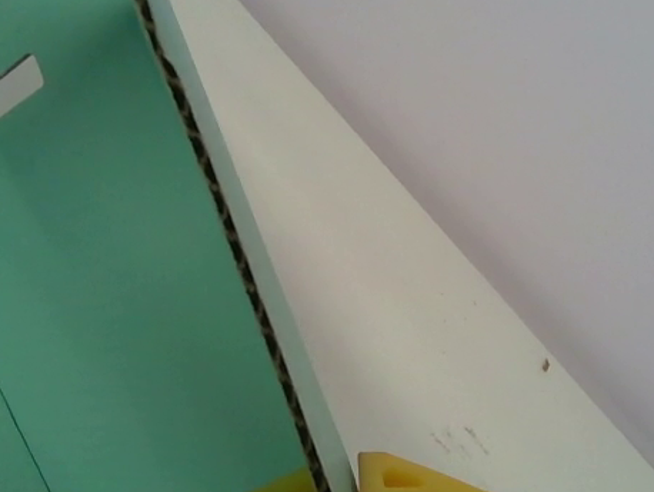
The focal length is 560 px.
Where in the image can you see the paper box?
(63, 285)

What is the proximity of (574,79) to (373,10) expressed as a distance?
0.148m

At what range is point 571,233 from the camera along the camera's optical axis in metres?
0.376

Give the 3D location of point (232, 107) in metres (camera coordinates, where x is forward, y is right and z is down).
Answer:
(0.375, -0.063, -0.091)

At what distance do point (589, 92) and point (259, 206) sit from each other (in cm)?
21.3

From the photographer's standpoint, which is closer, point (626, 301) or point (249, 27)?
point (626, 301)

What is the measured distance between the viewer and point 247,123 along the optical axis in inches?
14.77

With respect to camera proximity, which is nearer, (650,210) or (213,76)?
(650,210)

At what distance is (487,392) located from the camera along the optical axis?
36.1cm

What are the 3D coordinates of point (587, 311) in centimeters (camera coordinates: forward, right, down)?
(38.8, 18.4, 4.6)

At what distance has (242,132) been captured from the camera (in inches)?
14.44

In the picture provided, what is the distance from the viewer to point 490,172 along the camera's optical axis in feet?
1.293

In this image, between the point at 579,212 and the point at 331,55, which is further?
the point at 331,55

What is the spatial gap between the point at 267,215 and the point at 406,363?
12.2 cm

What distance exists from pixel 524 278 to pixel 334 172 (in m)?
0.159

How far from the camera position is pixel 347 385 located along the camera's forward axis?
0.980 feet

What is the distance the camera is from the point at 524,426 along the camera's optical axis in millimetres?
362

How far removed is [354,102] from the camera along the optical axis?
0.437 m
